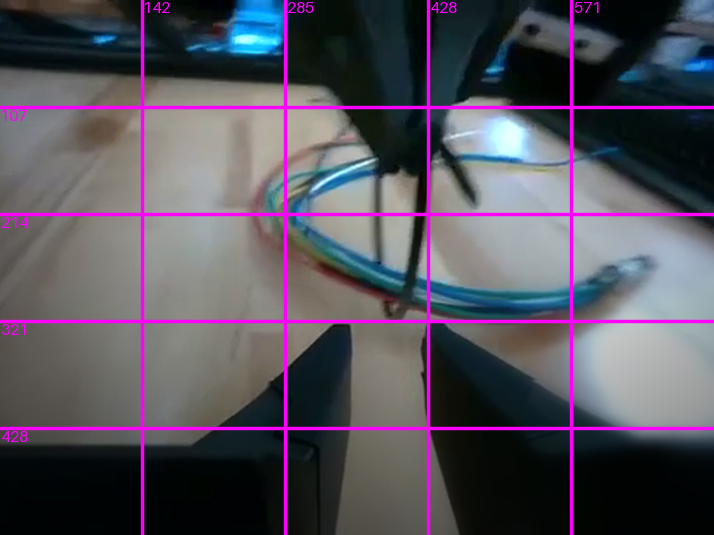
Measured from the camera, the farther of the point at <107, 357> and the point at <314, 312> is the point at <314, 312>.
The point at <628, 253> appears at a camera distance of 26.8 centimeters.
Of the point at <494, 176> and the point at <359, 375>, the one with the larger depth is the point at <494, 176>.
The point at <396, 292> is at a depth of 19.4 centimeters.
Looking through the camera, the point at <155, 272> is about 20.9 centimeters away.
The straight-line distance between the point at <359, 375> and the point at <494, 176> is 23.7 centimeters.
